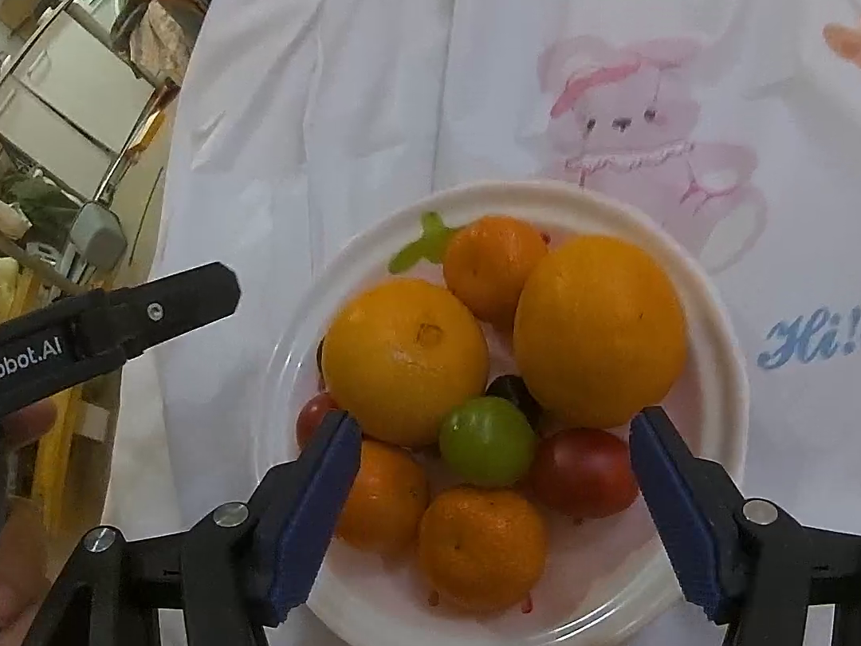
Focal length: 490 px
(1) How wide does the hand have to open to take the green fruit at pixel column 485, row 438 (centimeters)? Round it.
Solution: Approx. 3 centimeters.
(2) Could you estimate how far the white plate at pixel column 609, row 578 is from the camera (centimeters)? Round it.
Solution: Approx. 14 centimeters.
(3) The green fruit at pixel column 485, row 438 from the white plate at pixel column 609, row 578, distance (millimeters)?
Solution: Approx. 64 millimeters.
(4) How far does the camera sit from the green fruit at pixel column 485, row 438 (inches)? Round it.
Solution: Approx. 6 inches.
